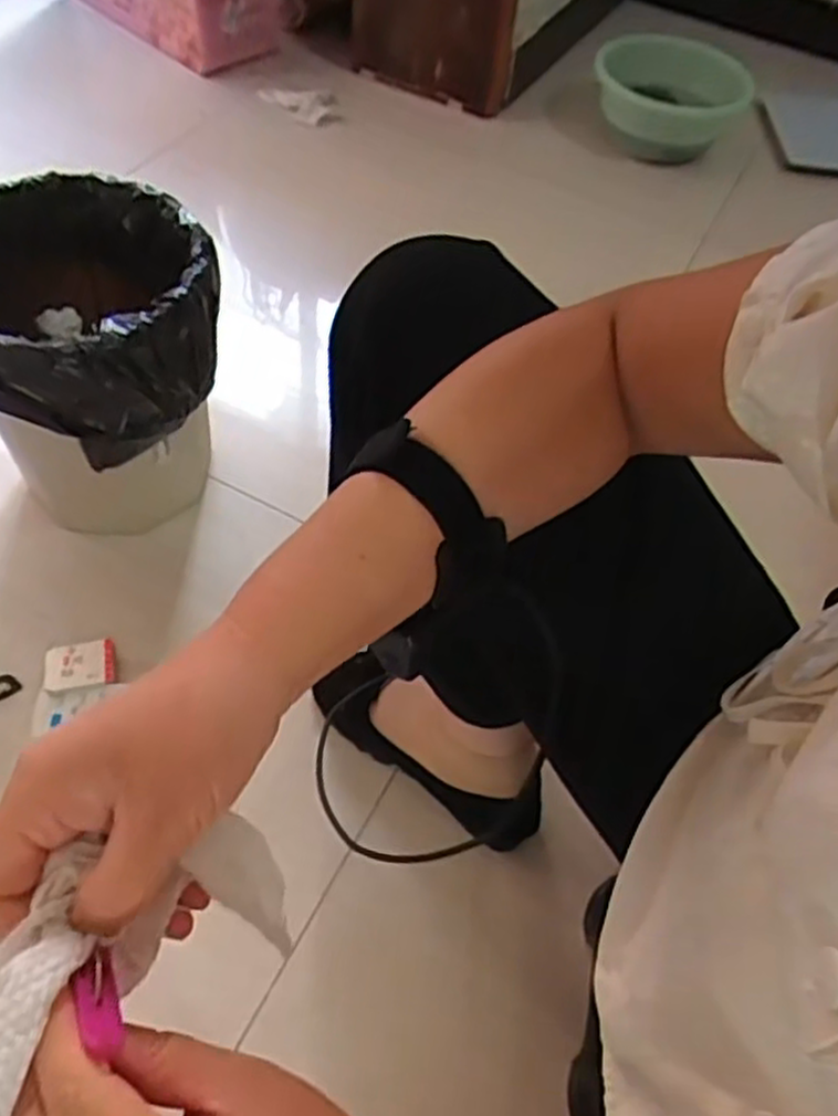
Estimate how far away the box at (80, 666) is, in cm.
76.5
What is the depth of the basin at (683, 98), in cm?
131.1
